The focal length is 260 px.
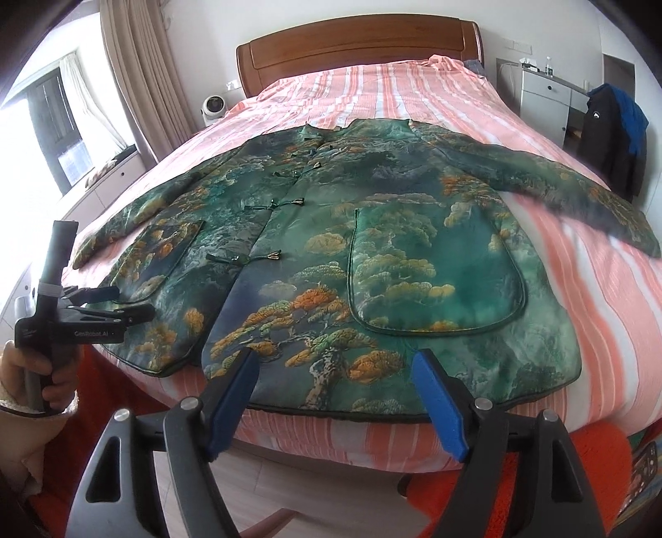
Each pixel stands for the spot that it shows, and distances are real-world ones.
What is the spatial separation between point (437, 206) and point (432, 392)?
198mm

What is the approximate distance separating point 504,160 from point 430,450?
40.2cm

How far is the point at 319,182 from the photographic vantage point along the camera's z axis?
0.31m

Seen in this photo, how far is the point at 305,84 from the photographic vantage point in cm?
121.2

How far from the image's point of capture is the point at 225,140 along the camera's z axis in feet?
2.36

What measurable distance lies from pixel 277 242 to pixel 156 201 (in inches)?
14.17

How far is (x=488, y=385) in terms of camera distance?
0.404 ft

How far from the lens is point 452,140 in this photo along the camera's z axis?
36.0cm

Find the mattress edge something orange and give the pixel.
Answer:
[596,459]

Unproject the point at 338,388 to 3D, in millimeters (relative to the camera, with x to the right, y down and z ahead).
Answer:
(3, 61, 141)

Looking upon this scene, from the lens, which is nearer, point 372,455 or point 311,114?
point 372,455

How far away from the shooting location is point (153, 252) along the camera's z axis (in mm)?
287

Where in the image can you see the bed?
(612, 298)

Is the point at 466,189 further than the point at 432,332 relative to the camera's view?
Yes

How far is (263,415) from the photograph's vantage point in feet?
0.60

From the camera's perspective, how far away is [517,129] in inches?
18.11

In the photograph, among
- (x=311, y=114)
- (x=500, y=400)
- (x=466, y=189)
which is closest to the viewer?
(x=500, y=400)

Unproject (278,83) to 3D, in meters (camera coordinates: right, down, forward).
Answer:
(-0.408, -1.468, 1.412)

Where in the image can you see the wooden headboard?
(360, 50)

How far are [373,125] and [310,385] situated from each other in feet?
1.76
